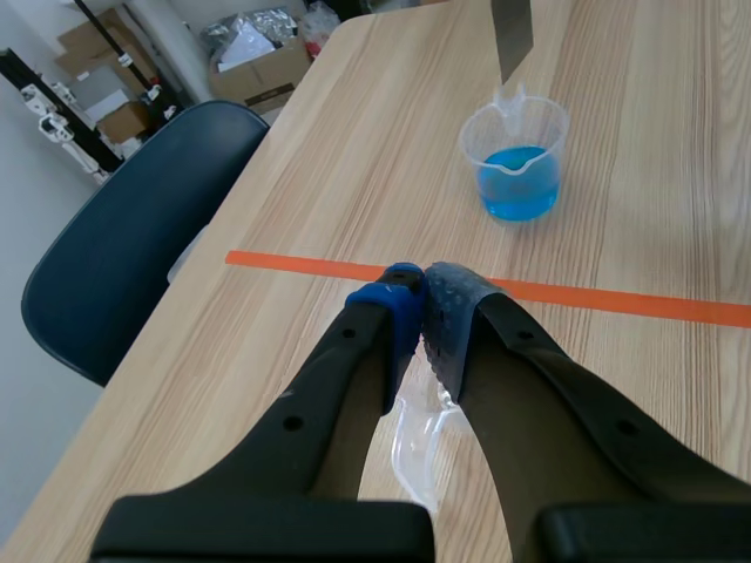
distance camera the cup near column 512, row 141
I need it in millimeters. About 462 millimeters
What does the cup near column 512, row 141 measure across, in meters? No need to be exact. About 0.08 meters
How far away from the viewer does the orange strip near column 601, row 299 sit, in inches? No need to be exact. About 15 inches
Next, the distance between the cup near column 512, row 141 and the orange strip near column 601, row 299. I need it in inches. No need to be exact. About 7 inches
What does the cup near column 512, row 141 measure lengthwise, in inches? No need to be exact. About 4 inches
